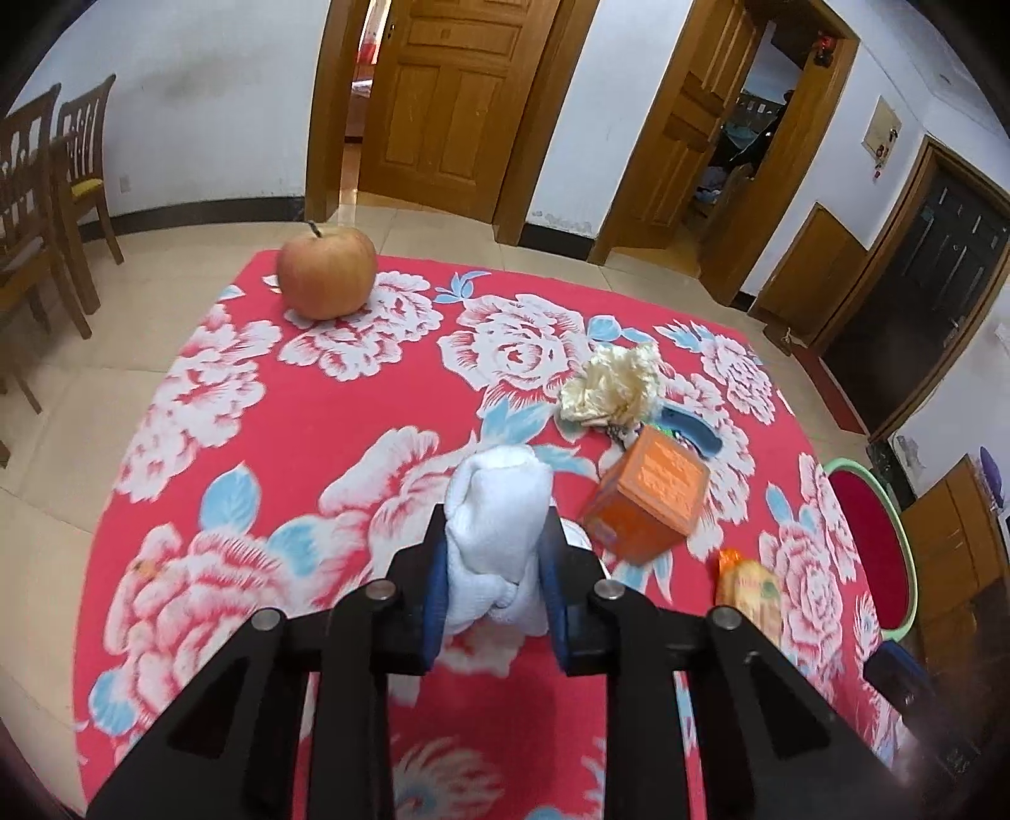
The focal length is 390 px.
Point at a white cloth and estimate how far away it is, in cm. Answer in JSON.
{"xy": [499, 491], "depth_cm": 10.1}
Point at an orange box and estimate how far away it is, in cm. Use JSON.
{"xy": [647, 502], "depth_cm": 15.6}
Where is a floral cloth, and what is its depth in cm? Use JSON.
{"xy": [292, 451], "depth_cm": 17.8}
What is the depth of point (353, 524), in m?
0.163
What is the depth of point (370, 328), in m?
0.252
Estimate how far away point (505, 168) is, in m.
1.516
